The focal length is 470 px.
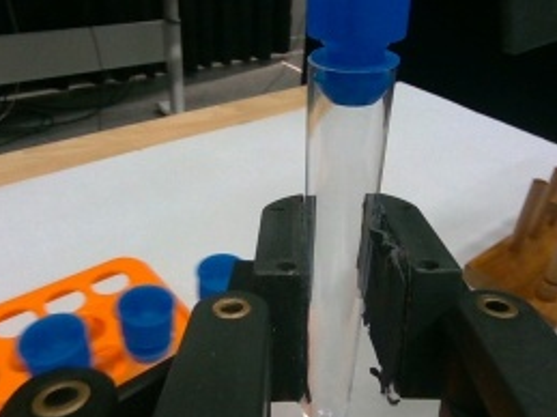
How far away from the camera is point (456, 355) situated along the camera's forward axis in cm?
7.0

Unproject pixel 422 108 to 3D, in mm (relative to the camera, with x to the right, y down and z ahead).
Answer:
(186, -128, 598)

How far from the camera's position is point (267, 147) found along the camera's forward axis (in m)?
0.478

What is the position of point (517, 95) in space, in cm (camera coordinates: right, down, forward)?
(52.8, -25.0, 101.8)

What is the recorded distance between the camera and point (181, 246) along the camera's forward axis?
1.114ft

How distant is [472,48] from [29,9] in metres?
1.567

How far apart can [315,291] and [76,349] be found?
0.219 feet

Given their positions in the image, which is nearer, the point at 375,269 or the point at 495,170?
the point at 375,269

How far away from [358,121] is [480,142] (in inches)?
20.14

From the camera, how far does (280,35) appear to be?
2.686 m

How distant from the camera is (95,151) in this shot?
483 millimetres

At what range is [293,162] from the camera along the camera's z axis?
0.456m

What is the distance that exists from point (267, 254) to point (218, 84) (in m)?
2.404

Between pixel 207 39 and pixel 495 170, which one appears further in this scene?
pixel 207 39

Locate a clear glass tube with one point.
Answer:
(343, 241)

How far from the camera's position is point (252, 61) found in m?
2.672

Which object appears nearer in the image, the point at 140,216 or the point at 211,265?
the point at 211,265

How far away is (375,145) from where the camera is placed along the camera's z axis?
0.226 feet
